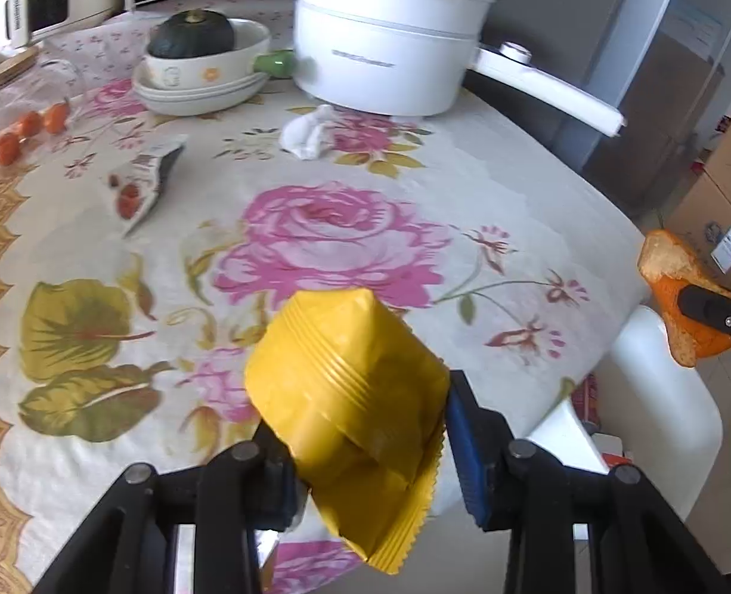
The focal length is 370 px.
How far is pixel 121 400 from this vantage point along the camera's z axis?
17.2 centimetres

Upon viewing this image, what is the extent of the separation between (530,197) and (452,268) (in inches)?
6.04

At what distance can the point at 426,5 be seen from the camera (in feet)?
0.853

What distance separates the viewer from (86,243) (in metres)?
0.227

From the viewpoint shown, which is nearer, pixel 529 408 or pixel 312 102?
pixel 529 408

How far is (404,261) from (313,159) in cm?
13.7

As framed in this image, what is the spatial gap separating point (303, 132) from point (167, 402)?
246mm

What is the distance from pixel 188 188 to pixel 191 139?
3.14 inches

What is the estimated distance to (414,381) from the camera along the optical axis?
9.4cm

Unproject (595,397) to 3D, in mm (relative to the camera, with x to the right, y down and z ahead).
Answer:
(308, 138, 411)

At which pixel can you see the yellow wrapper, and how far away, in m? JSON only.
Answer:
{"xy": [347, 390], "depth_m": 0.082}

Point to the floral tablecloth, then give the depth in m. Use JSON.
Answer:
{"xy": [337, 223], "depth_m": 0.274}

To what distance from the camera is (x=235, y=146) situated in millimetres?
314

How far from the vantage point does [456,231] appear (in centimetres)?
28.9

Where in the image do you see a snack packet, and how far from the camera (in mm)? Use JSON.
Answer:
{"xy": [144, 181], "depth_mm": 252}

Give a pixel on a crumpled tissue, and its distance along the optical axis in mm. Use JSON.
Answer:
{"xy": [307, 133], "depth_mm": 304}

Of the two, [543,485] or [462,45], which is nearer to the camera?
[543,485]

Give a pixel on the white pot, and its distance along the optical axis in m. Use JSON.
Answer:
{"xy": [385, 58], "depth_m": 0.308}

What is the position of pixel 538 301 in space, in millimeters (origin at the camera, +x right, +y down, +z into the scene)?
(132, 4, 259)

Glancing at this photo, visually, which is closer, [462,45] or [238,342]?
[238,342]

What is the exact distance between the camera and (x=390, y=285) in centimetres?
24.7

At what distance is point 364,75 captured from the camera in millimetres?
326
